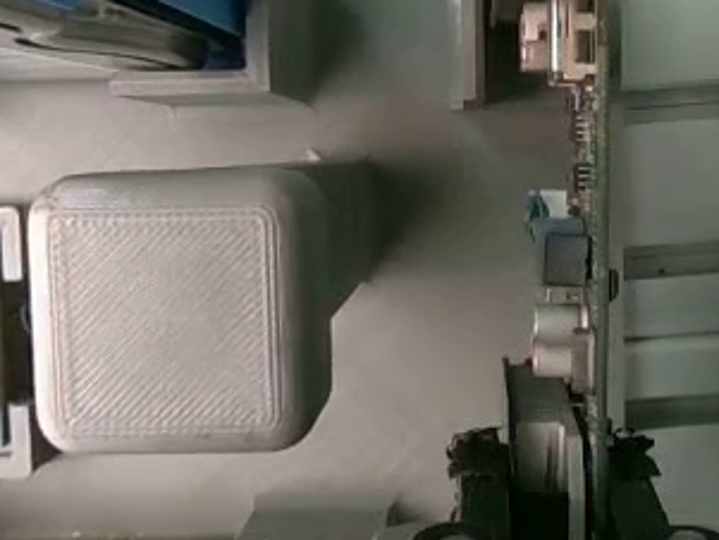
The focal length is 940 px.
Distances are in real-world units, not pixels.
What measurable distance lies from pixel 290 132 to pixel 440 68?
0.041m

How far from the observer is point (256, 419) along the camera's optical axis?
99 mm

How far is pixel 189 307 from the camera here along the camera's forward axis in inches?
3.85

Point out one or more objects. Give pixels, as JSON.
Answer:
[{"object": "gpu", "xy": [579, 223]}]

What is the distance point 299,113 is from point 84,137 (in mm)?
54

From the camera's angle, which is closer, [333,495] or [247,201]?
[247,201]

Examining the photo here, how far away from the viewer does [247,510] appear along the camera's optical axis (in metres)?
0.250

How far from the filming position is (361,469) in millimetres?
246

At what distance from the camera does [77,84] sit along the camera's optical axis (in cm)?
24.1

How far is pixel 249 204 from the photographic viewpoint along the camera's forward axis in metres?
0.096

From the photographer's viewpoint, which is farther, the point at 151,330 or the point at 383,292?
the point at 383,292

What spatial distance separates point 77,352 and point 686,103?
175 millimetres

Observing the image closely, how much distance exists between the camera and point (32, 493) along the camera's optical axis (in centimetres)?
25.6

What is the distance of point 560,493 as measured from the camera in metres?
0.135

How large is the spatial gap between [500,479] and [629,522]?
0.023 metres

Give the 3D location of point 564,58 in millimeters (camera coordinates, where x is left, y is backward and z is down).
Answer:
(-30, -136, -31)

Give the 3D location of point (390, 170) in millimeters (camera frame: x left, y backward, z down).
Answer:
(-8, -235, -25)
